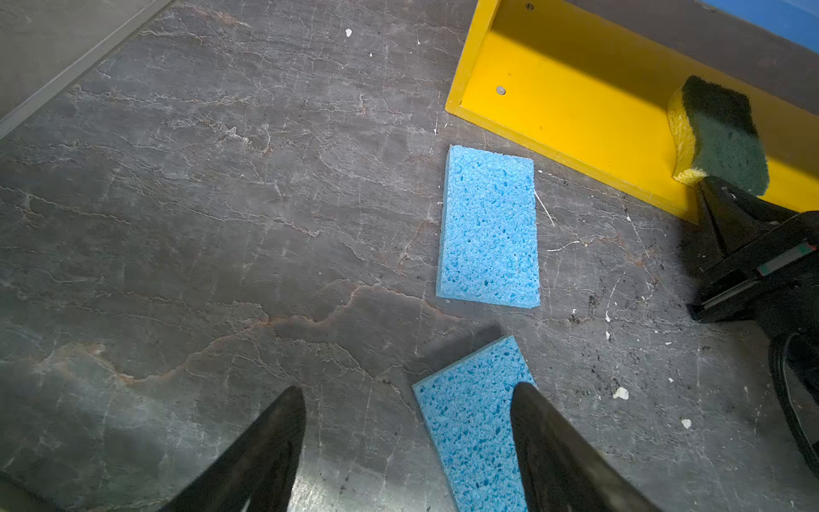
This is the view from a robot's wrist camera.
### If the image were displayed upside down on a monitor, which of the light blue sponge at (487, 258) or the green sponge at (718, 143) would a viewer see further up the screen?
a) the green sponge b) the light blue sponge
b)

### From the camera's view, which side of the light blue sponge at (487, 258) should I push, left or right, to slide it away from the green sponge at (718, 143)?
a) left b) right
b)

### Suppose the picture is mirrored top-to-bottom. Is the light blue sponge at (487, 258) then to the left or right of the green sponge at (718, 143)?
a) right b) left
b)

